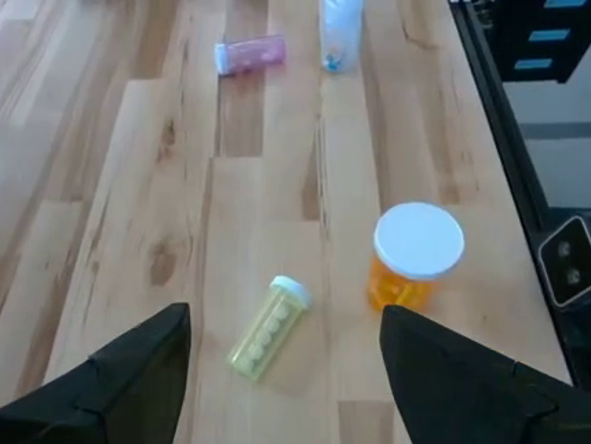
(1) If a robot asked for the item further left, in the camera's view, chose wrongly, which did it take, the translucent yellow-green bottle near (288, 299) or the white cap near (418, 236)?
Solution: the white cap
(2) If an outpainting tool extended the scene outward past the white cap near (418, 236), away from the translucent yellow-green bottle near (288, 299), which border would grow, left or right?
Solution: right
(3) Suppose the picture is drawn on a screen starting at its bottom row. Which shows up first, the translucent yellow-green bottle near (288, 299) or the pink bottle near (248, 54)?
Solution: the translucent yellow-green bottle
